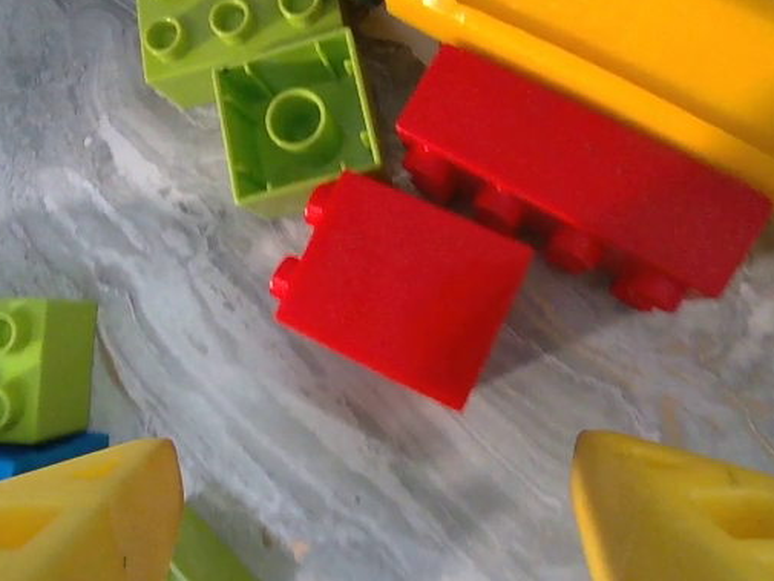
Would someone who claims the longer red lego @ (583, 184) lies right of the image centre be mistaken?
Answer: No.
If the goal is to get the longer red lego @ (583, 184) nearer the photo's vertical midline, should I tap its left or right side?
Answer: Right.
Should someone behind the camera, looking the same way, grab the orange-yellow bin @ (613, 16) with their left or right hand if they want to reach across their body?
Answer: Left.
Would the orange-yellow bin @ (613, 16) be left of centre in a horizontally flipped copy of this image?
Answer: Yes.
